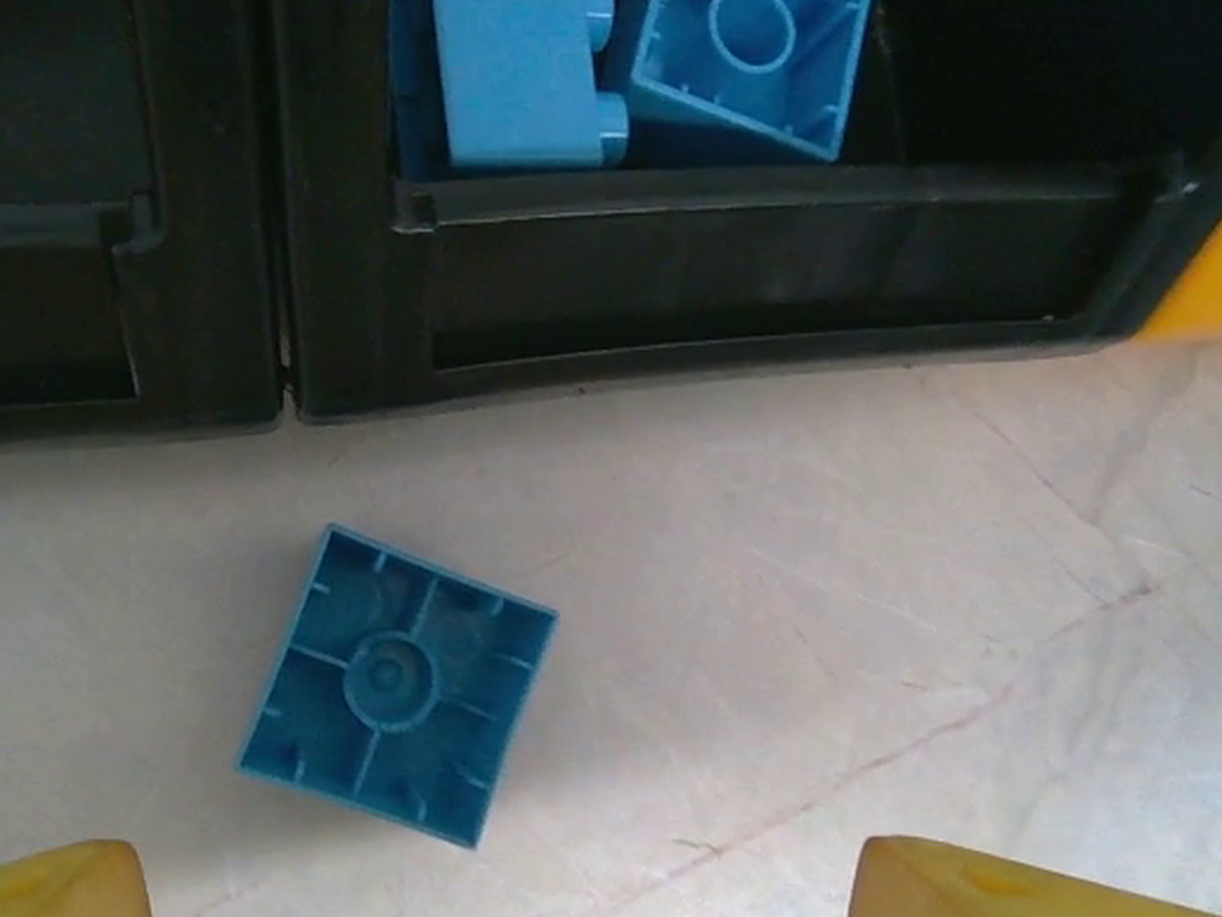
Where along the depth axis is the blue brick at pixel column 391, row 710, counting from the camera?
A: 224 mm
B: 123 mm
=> B
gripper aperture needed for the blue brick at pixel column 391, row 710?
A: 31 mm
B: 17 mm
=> A
